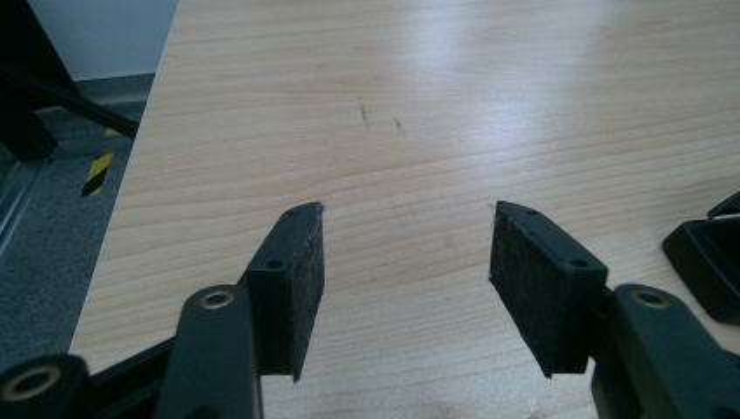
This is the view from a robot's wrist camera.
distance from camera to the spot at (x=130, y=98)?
52.9 in.
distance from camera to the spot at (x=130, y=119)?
46.0 in.
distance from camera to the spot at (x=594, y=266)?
2.8 in.
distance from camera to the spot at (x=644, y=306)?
2.5 in.
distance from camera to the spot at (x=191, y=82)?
11.4 in.
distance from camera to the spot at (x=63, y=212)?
39.8 in.
